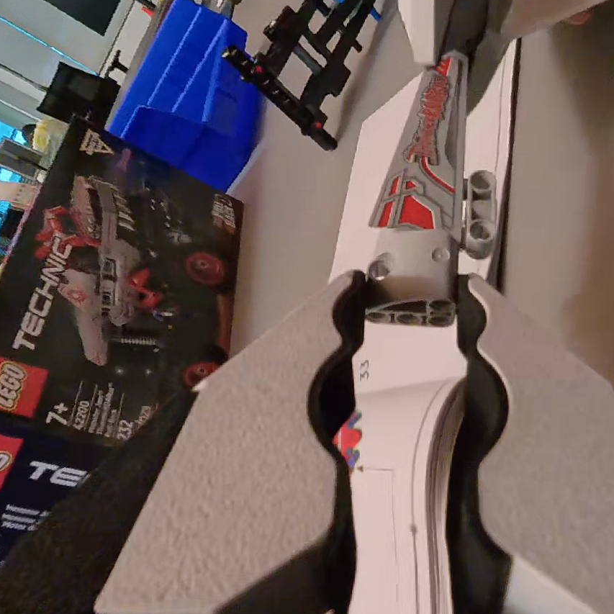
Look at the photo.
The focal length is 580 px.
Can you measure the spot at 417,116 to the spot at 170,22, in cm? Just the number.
60.4
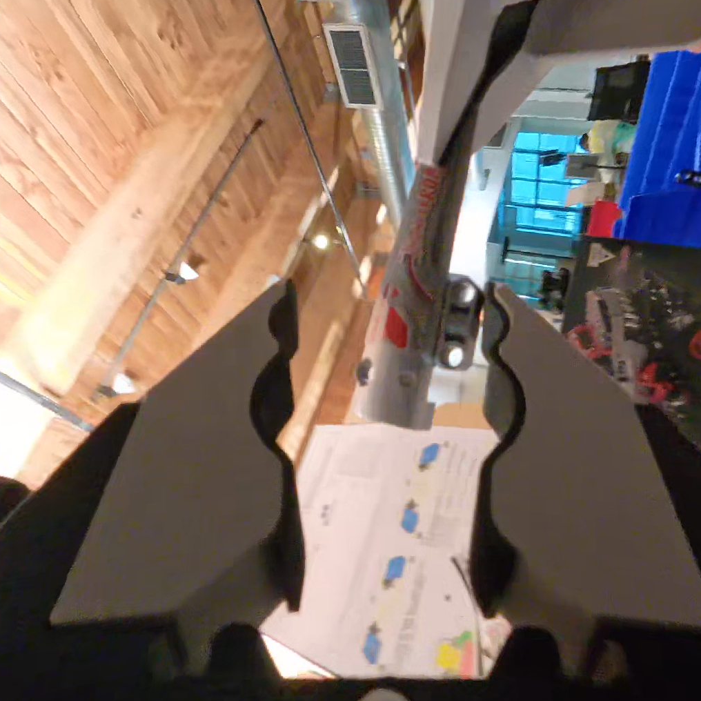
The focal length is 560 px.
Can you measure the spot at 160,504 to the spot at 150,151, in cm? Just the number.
364.3
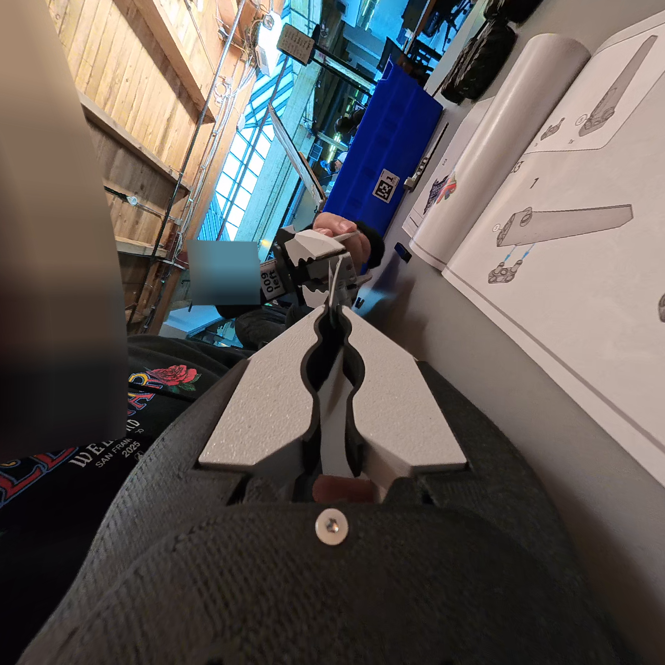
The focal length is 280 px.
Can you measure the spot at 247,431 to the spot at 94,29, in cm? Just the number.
435.2
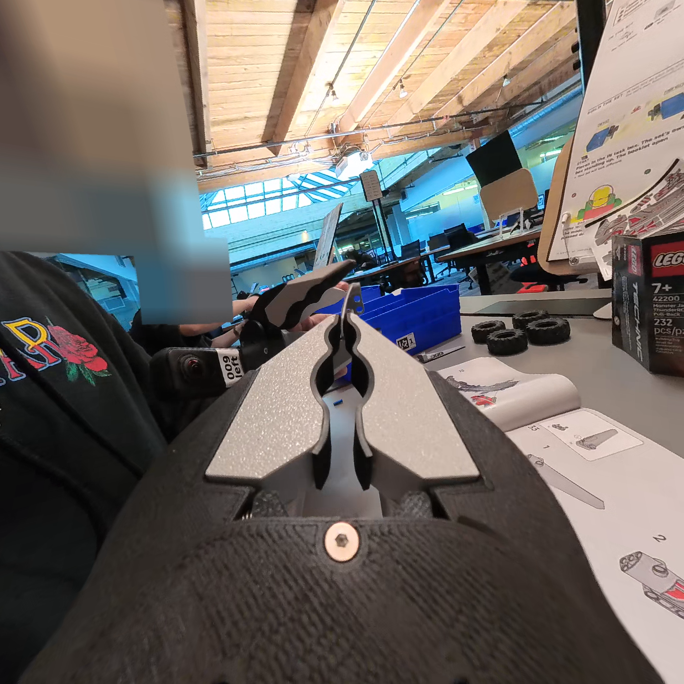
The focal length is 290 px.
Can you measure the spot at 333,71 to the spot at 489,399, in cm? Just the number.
507.3
